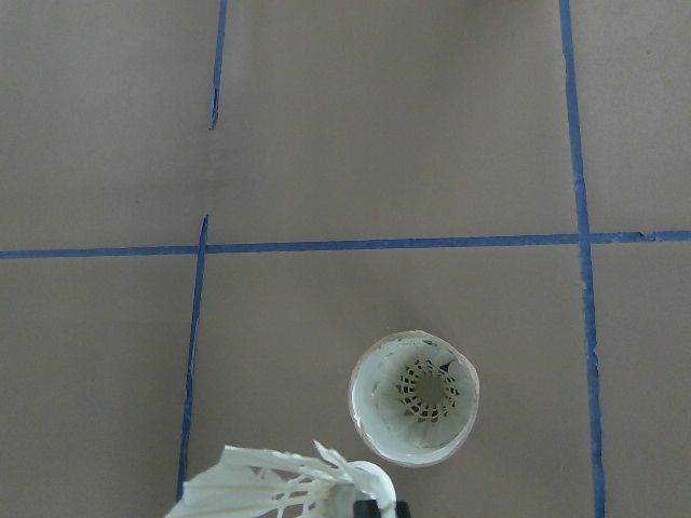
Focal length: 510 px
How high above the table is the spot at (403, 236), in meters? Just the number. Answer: 0.000
